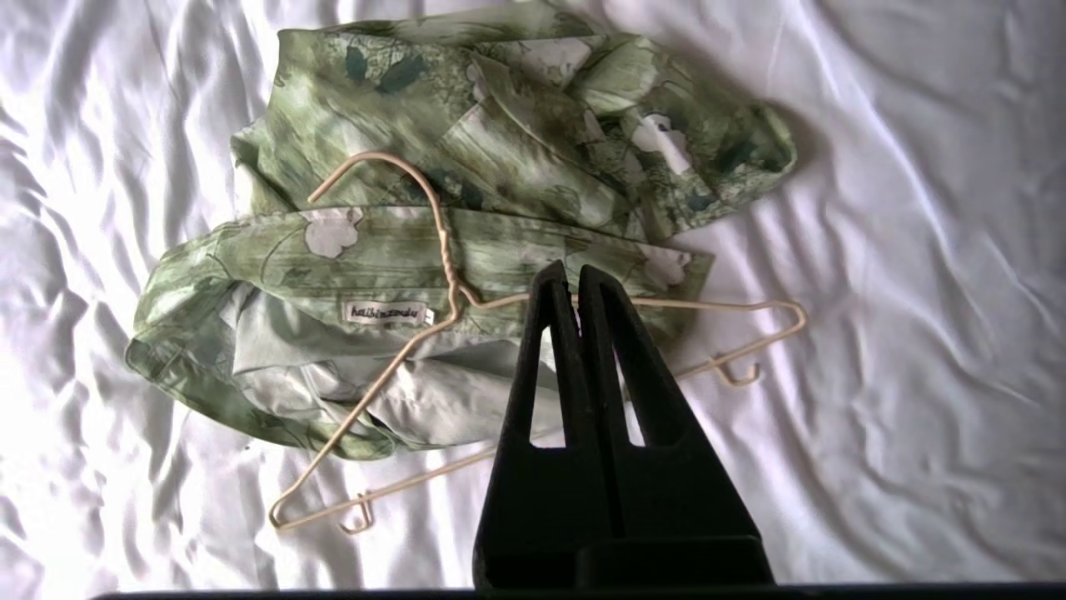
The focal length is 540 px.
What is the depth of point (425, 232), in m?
0.316
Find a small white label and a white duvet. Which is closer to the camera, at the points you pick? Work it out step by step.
Small white label: pixel (364, 311), depth ≈ 32.9 cm
White duvet: pixel (889, 440), depth ≈ 36.7 cm
Depths: 32.9 < 36.7
Answer: small white label
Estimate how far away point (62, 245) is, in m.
0.390
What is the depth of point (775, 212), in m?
0.360
